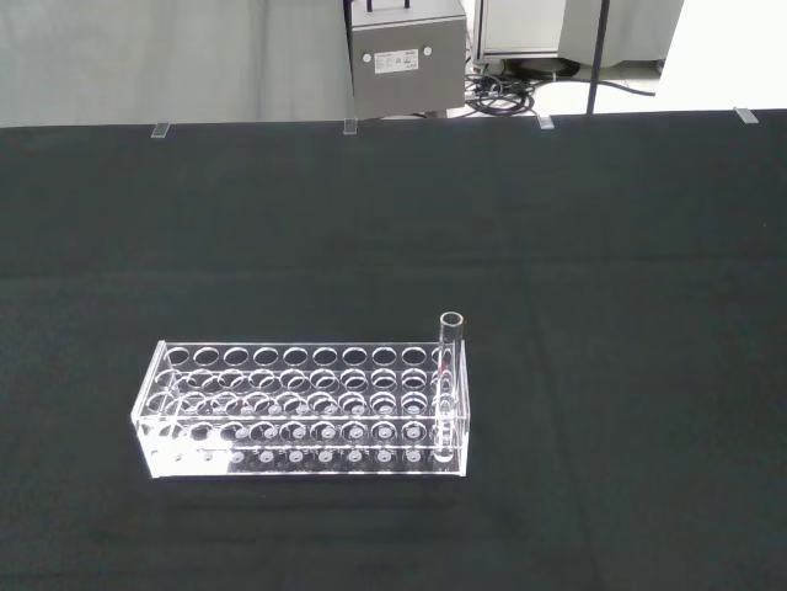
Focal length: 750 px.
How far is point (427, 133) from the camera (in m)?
1.022
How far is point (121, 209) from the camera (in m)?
0.888
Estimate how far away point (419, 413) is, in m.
0.591
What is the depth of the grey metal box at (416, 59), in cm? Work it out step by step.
Physical size ≈ 29.1 cm
Endpoints: (352, 59), (464, 59)
Size in the image = 464 - 352 = 112 px
Depth = focal length × physical size / size in the image = 750 × 29.1 / 112 = 194.9 cm
